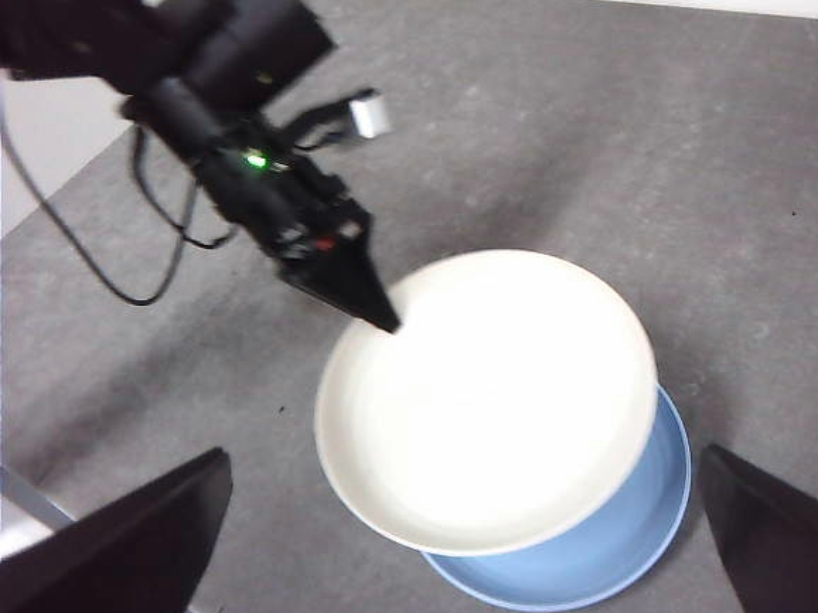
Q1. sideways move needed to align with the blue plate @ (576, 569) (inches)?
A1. right 2.8

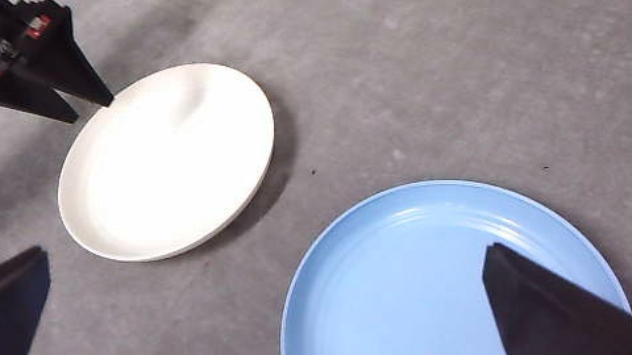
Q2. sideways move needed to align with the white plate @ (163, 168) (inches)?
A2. left 3.5

